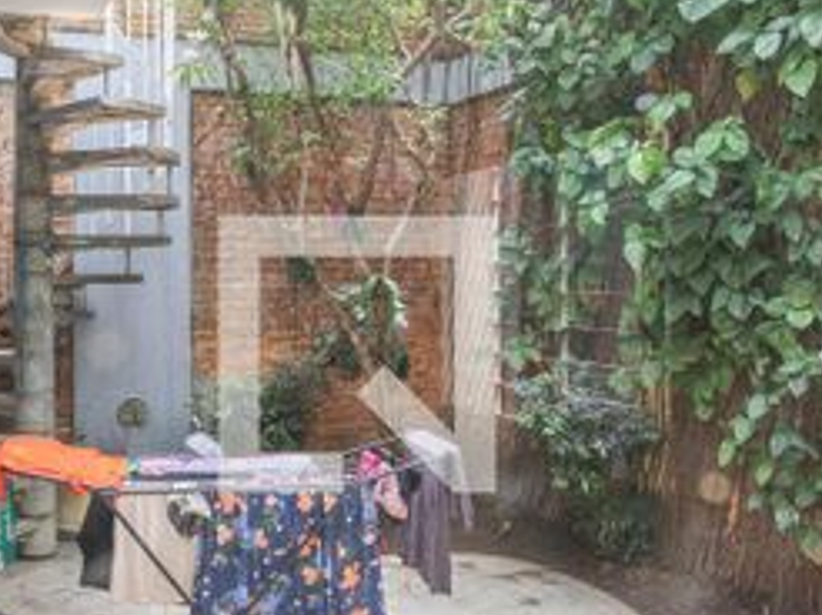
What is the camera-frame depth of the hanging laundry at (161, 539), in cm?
360.5
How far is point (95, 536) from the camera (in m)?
3.703
